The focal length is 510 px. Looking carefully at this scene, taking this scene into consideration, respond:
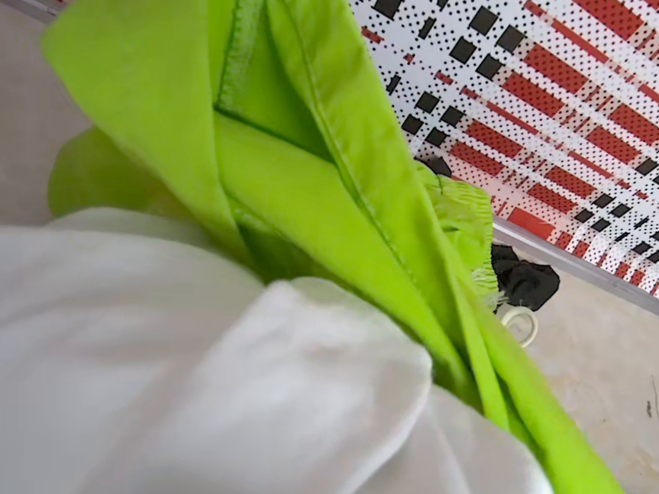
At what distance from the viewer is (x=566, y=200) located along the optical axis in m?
0.61

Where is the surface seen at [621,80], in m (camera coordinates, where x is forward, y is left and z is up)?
(0.476, -0.292, 0.157)

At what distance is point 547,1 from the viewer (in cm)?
44.0

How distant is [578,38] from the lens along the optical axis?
0.46 m

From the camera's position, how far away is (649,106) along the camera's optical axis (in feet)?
1.60

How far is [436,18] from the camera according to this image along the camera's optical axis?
47.7 cm

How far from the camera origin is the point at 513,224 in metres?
0.66

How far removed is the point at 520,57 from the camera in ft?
1.59

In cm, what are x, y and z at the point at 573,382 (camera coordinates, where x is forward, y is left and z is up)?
(50.9, -26.7, -13.9)

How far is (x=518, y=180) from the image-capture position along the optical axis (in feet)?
1.97

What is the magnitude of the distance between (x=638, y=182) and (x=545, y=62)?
20.2 centimetres

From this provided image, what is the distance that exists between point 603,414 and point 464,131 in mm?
333

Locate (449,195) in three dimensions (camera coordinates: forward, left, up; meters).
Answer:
(0.406, -0.098, 0.038)

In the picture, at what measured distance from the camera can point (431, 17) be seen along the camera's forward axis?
1.565ft
